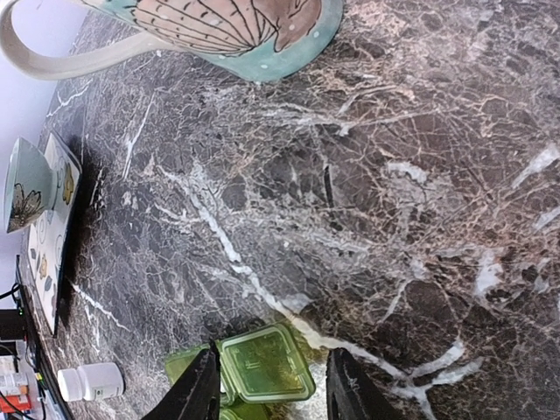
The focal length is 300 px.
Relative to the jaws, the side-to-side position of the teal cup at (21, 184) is 27.2 cm to the left.
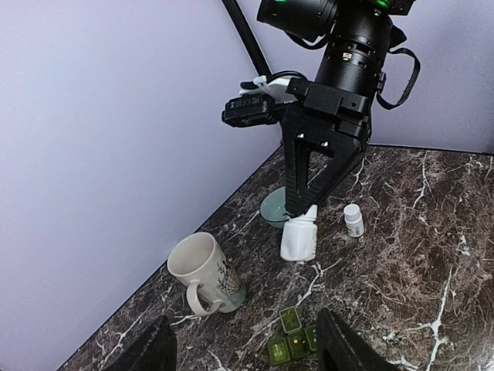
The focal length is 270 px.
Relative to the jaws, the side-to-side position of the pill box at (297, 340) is 8.0 cm to the right.
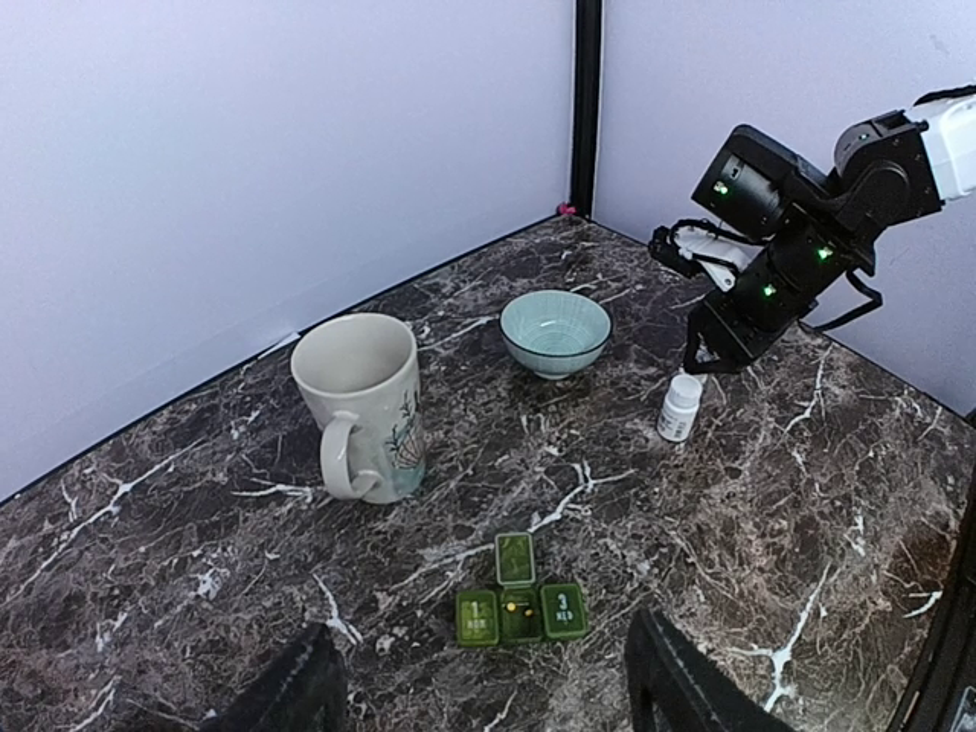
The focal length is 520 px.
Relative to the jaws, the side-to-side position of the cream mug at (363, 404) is 7.7 cm to the left.
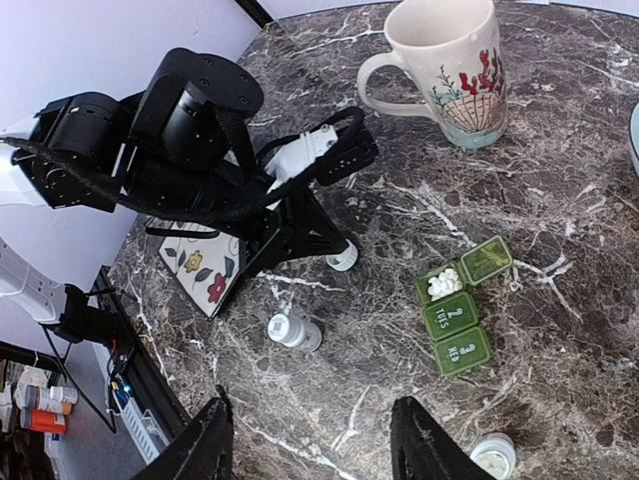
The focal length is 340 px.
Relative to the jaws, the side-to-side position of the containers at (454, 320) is 10.9 cm to the right.
